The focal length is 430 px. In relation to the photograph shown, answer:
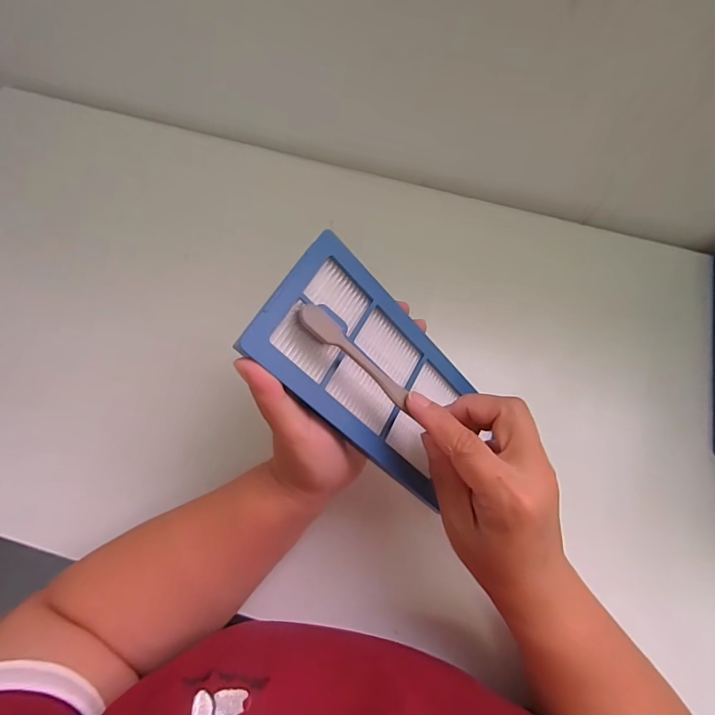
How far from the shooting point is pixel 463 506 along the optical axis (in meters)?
0.233

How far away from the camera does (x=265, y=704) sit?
0.191 meters

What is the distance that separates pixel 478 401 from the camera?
0.237 metres

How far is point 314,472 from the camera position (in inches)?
9.44

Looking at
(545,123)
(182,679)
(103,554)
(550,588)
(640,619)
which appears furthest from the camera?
(640,619)

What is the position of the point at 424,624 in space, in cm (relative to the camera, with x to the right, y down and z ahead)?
(4.7, 18.7, 30.0)

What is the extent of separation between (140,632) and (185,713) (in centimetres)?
9.3

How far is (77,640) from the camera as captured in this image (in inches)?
9.66

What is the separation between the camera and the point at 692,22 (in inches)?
9.93

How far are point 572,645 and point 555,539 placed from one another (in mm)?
57

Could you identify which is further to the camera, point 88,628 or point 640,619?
point 640,619

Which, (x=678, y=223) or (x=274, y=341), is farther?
(x=678, y=223)

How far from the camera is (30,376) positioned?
564 mm

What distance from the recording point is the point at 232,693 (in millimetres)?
193

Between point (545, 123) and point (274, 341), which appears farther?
point (545, 123)

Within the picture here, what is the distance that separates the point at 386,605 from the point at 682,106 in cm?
41.1

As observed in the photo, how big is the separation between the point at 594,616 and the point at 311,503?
177 millimetres

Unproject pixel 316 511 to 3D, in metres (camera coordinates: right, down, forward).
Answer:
(-0.026, 0.099, 0.274)

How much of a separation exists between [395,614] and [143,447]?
0.542 metres

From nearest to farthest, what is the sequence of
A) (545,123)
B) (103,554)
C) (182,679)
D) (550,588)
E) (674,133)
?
(182,679) → (550,588) → (103,554) → (674,133) → (545,123)

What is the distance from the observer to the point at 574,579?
0.813 ft

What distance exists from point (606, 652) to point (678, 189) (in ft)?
1.148

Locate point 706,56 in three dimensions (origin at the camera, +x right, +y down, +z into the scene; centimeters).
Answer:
(21.8, -18.8, 26.8)
